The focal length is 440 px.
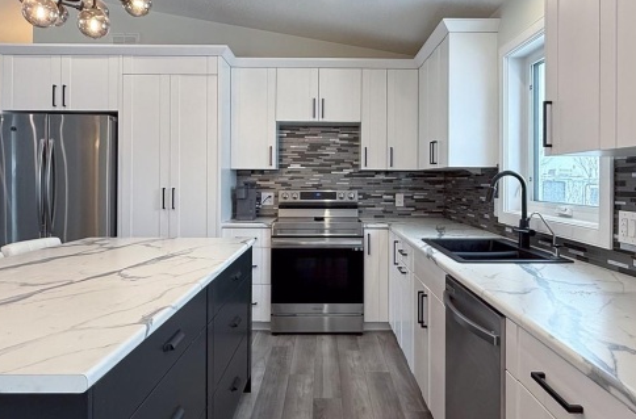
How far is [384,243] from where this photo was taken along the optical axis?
3619 mm

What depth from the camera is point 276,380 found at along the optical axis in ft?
9.35

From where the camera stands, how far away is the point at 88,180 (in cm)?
355

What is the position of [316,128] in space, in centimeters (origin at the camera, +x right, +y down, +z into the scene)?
(-1, -79, 415)

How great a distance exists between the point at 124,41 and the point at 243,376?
3.19m

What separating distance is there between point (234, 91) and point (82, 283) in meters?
2.77

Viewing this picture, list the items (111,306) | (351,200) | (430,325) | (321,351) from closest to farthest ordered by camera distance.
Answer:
(111,306)
(430,325)
(321,351)
(351,200)

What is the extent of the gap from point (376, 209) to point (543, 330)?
10.4ft

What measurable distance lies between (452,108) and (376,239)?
128cm

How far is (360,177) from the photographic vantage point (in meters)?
4.16

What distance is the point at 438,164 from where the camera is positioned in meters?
3.13

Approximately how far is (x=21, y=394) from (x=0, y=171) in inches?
133

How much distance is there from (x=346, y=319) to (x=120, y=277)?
7.65ft

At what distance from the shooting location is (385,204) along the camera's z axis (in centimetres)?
417

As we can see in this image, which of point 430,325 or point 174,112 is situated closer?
point 430,325

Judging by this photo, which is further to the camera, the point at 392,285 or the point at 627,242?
the point at 392,285

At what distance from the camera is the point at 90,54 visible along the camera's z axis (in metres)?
3.59

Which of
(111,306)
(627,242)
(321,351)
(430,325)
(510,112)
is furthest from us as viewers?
(321,351)

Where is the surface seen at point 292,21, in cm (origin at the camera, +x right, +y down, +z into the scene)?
(-22, -168, 382)

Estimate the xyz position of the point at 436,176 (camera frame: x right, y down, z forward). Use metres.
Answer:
(1.13, -0.33, 4.12)

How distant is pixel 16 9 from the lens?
454 cm

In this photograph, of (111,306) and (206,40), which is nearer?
(111,306)

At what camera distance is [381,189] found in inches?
164
